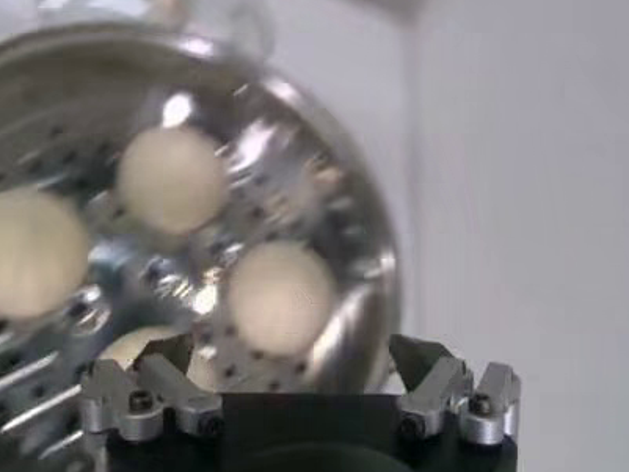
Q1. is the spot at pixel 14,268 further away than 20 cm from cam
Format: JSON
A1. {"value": true}

